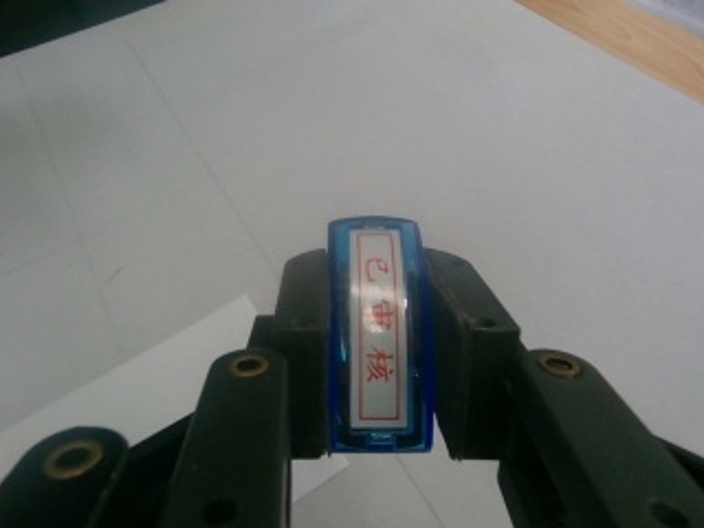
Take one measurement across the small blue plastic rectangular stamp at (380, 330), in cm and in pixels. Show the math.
Actual span ≈ 4.7 cm
Endpoints: (379, 218), (382, 449)
Span in pixels = sqrt((382 - 379)^2 + (449 - 218)^2) = 231 px
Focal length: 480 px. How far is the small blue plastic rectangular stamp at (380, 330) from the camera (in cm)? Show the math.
Distance = focal length * actual span / span in pixels = 480 * 4.7 / 231 = 9.8 cm
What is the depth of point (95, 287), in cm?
27.9
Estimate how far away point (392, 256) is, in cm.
9.6
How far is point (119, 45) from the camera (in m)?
0.42
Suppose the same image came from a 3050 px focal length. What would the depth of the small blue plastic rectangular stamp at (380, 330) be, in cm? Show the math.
Distance = focal length * actual span / span in pixels = 3050 * 4.7 / 231 = 62.1 cm
